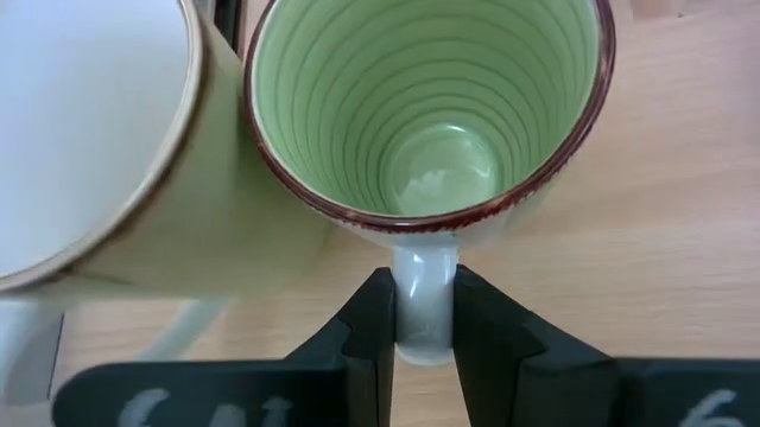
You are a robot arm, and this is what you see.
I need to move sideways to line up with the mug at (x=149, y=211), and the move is 6 cm to the left.
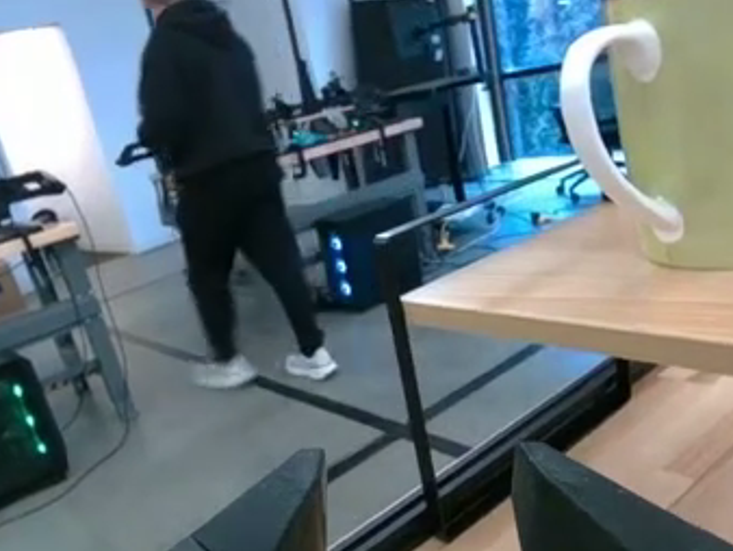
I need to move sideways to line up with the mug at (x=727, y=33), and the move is 13 cm to the right.
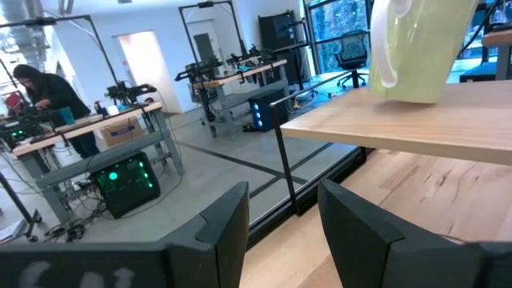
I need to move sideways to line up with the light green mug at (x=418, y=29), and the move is 15 cm to the right.
